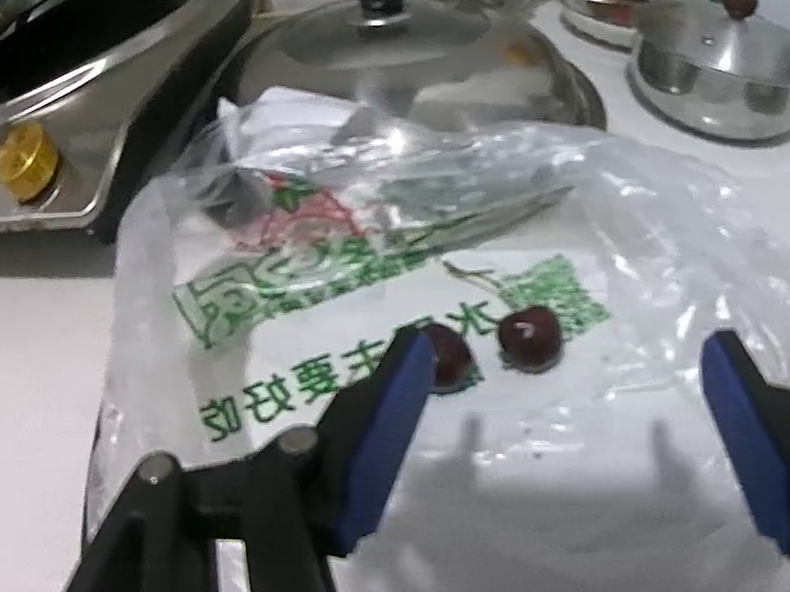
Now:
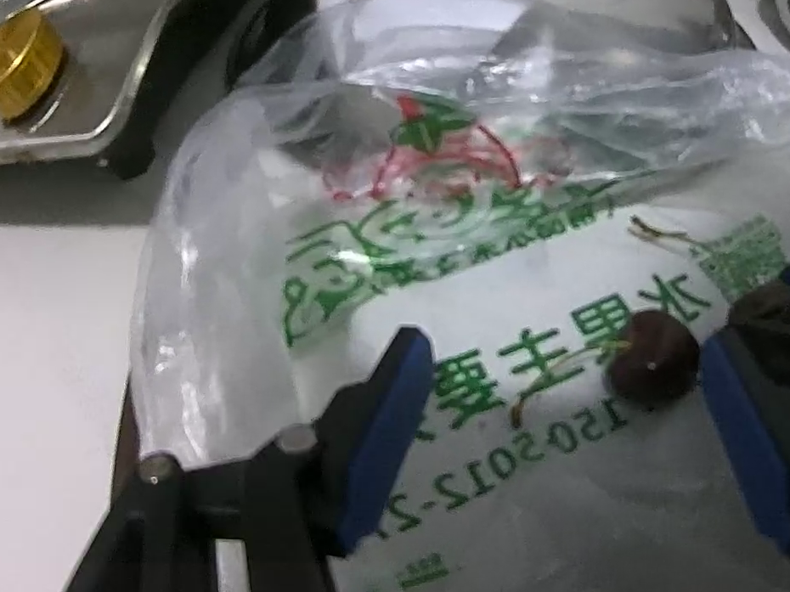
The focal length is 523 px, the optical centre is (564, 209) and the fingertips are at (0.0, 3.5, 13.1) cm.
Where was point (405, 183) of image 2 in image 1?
[283, 236]
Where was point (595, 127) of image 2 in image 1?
[408, 193]
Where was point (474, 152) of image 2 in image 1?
[327, 212]
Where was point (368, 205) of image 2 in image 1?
[259, 251]
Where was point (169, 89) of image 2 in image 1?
[135, 171]
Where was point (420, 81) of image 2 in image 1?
[282, 164]
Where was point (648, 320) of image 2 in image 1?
[431, 330]
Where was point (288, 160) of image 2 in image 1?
[206, 220]
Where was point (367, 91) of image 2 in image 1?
[251, 171]
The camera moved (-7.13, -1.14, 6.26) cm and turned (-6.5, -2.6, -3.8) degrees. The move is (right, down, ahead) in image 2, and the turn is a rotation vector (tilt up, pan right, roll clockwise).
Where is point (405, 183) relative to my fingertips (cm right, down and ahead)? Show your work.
In image 1: (283, 236)
Lens distortion: too large to triangulate
Depth by eye ≈ 17.1 cm
Right of the camera ≈ -5.4 cm
Down from the camera ≈ -0.9 cm
From the fingertips = (right, down, depth) - fingertips = (-5.4, -0.9, 17.1) - (0.0, 3.5, 13.1) = (-5.4, -4.4, 4.0) cm
Between the fingers? no
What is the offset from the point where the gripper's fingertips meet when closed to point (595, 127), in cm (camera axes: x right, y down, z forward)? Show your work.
In image 1: (408, 193)
Lens distortion: small
Without the rotation = (408, 193) rotated by (6.5, 2.6, 3.8) degrees = (435, 124)
Parallax in x = 435 - 595 = -160 px
Pixels from centre = 435 - 564 = -129 px
Depth = (focal length × move right - pixels from centre × move ahead) / parallax = (523 × (-7.13) - (-129) × 6.26) / (-160) = (-3728.99 - (-807.54)) / (-160) = -2921.45 / (-160) = 18.3 cm
Right of the camera = (x - centre x) × depth / focal length = (595 - 564) × 18.3 / 523 = 1.1 cm
Down from the camera = (y - centre y) × depth / focal length = (127 - 209) × 18.3 / 523 = -2.9 cm
From the fingertips = (right, down, depth) - fingertips = (1.1, -2.9, 18.3) - (0.0, 3.5, 13.1) = (1.1, -6.4, 5.2) cm
Between the fingers? no
